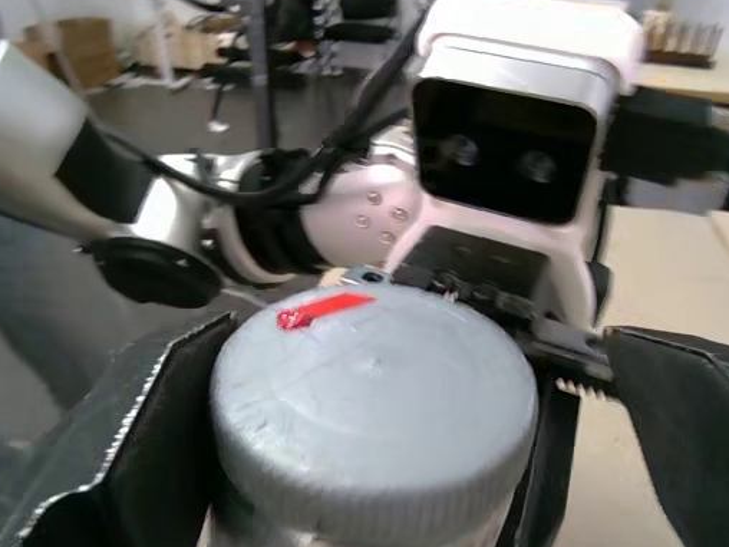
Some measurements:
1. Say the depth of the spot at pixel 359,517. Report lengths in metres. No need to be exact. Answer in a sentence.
Looking through the camera, the spot at pixel 359,517 is about 0.07 m away.
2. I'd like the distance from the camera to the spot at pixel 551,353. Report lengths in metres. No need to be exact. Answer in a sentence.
From the viewpoint of this photo, the spot at pixel 551,353 is 0.12 m away.
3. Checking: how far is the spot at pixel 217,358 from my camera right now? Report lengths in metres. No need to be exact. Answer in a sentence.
The spot at pixel 217,358 lies at roughly 0.08 m from the camera.
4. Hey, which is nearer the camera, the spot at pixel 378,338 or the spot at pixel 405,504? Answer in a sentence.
Between the spot at pixel 378,338 and the spot at pixel 405,504, the one closer to the camera is the spot at pixel 405,504.
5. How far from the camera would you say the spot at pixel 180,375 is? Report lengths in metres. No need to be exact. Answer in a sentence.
Along the camera's viewing axis, the spot at pixel 180,375 is 0.07 m out.
